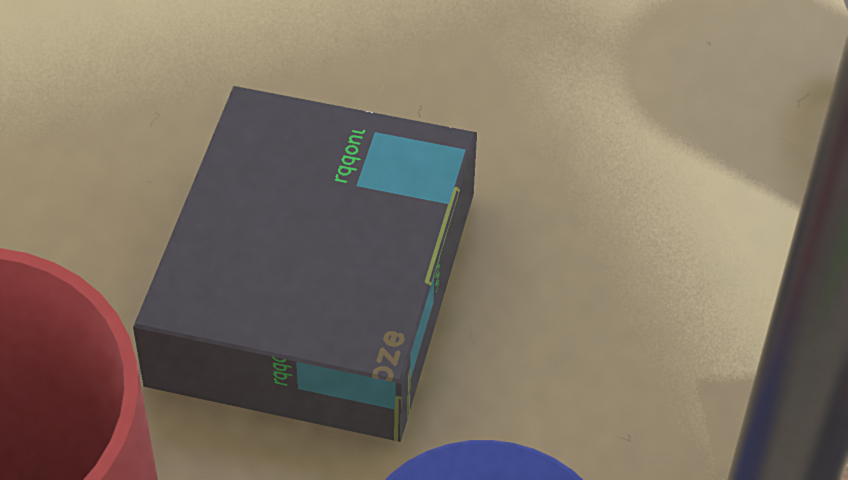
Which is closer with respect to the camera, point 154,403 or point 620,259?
point 154,403

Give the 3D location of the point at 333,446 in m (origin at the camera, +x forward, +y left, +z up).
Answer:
(0.529, 0.025, -0.057)

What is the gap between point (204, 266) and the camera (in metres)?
0.53

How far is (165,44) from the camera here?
0.62 m

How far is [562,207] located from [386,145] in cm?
6.2

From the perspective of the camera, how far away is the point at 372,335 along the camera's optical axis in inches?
20.30

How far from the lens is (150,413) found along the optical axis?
0.54 meters

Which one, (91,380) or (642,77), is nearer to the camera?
(91,380)

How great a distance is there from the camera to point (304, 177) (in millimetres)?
550

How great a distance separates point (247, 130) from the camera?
56.1 cm

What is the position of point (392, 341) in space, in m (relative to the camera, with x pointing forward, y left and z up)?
(0.515, 0.009, -0.027)

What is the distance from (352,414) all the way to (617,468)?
0.07 metres

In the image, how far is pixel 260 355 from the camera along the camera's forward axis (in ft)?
1.68

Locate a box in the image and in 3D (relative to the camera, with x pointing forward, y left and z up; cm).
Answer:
(309, 263), at (53.1, 3.2, -0.7)

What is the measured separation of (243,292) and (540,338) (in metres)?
0.09

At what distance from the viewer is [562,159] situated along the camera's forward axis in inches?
23.47

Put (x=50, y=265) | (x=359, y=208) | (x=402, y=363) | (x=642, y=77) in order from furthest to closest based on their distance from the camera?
1. (x=642, y=77)
2. (x=359, y=208)
3. (x=402, y=363)
4. (x=50, y=265)
